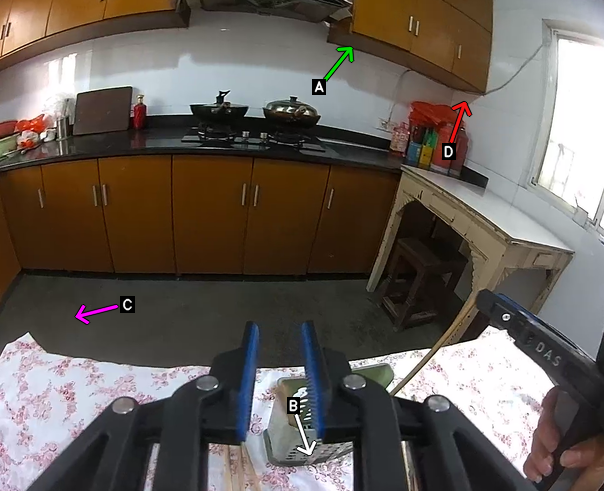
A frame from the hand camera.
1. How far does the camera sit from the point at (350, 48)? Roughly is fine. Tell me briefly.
About 1.51 m from the camera.
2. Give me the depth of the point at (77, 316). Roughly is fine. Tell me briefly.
The depth is 1.03 m.
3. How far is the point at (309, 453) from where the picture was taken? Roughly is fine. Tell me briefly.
Approximately 0.25 m.
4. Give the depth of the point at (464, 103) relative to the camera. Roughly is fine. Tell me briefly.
The point at (464, 103) sits about 1.70 m away.
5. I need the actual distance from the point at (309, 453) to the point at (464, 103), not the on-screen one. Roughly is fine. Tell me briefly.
Close to 2.36 m.
